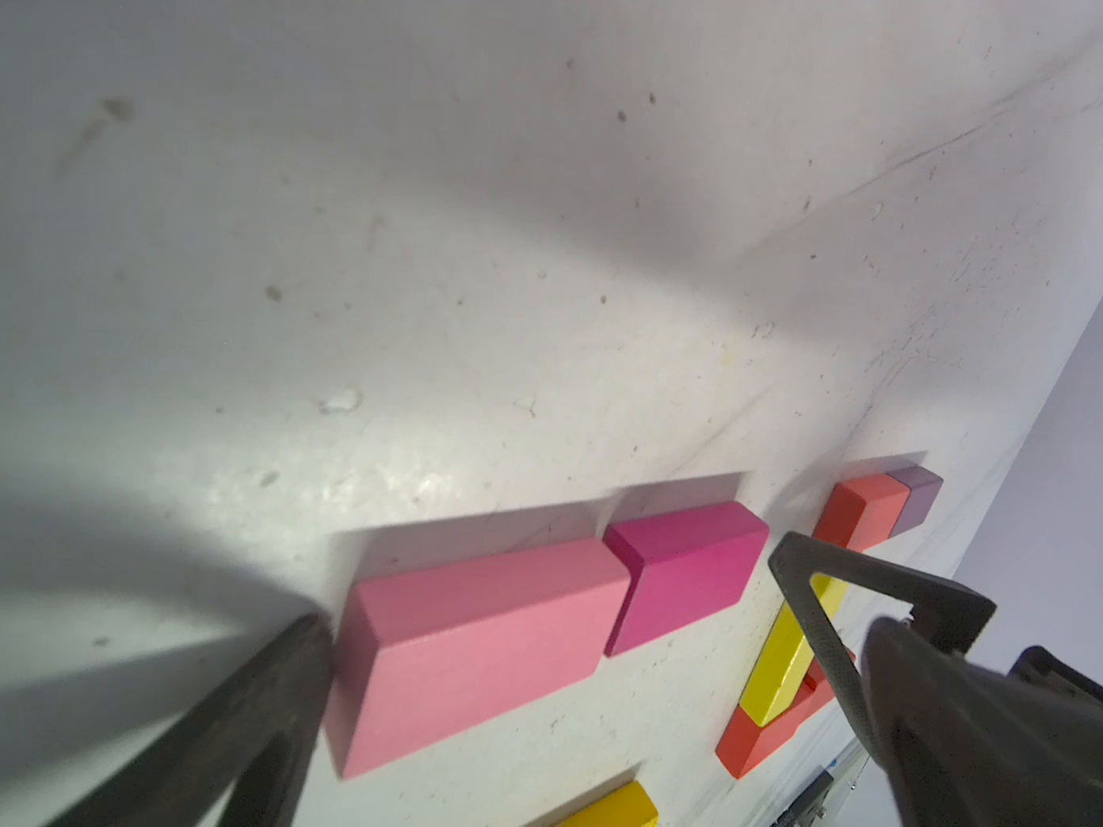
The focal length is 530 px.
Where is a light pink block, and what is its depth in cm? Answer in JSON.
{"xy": [464, 640], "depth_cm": 9.8}
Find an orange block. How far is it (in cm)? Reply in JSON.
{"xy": [865, 501], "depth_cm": 22.9}
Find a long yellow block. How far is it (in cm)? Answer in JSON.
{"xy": [786, 657], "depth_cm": 25.0}
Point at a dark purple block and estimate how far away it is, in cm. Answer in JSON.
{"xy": [918, 478], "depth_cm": 29.0}
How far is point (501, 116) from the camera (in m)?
0.080
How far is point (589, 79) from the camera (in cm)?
8.7
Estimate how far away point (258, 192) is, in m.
0.066
